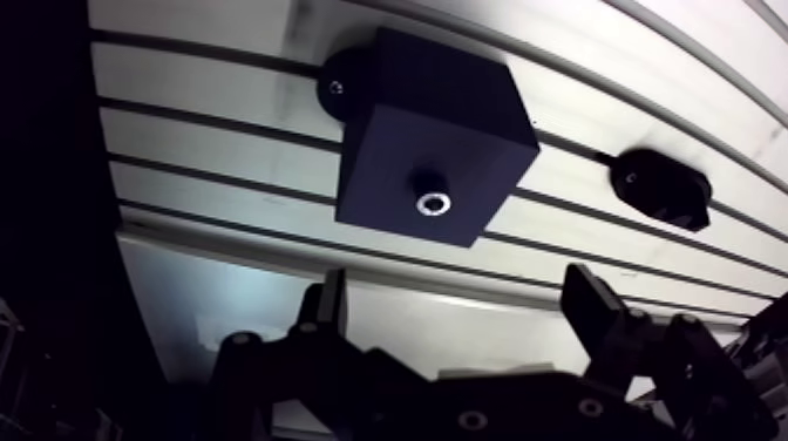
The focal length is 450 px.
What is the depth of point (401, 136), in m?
0.18
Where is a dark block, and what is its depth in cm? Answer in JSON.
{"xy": [439, 124], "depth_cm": 17.6}
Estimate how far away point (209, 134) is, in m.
0.27
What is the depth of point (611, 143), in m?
0.26
